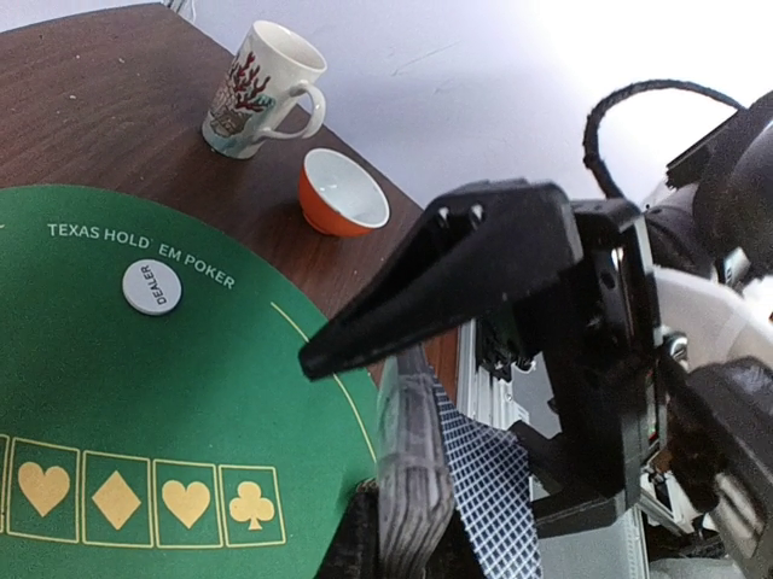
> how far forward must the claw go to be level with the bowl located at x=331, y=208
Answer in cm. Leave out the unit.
33.3
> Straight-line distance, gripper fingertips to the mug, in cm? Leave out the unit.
38.0
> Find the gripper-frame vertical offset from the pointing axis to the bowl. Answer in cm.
up 0.5
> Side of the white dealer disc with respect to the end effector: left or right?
left
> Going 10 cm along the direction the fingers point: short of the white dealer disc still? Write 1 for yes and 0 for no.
1
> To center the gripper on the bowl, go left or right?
left
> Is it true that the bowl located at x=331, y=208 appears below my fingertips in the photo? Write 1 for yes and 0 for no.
0
